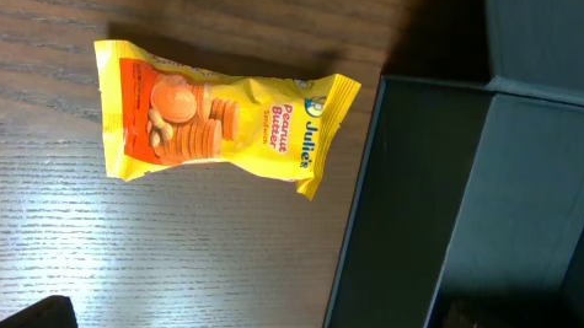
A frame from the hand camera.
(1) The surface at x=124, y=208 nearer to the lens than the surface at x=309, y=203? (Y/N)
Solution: Y
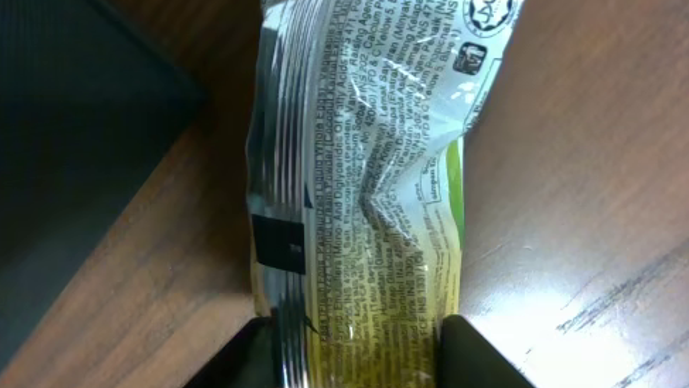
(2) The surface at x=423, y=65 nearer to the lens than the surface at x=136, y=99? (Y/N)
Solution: Y
